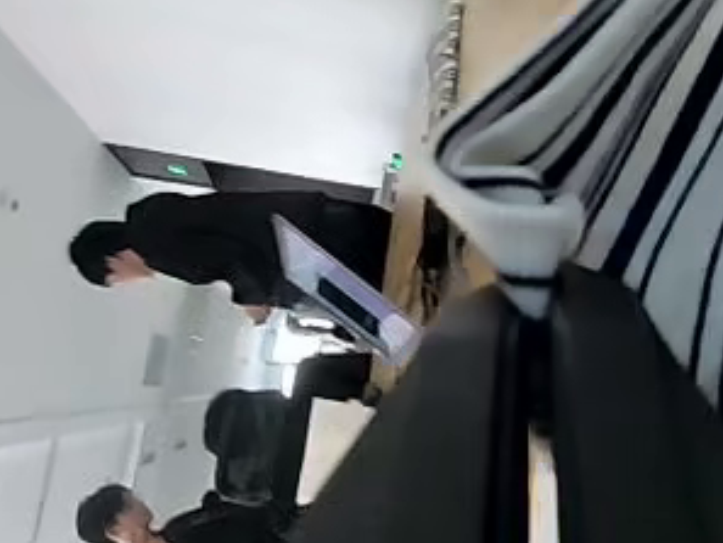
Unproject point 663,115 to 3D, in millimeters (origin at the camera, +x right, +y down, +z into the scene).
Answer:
(50, -26, 117)

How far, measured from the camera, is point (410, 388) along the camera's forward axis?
0.07 metres

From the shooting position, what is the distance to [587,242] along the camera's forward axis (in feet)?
0.38

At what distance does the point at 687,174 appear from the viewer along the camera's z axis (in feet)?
0.37

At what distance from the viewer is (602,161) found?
0.12 meters

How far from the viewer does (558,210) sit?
0.10m

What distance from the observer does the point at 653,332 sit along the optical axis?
7.7 cm

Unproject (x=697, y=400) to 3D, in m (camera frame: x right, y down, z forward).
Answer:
(0.031, 0.012, 0.065)

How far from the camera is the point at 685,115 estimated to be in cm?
11.6

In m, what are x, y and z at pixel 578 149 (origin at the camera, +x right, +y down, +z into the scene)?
(0.036, -0.020, 0.119)

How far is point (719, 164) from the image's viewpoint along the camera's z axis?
11.1cm

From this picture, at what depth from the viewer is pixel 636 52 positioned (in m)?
0.12
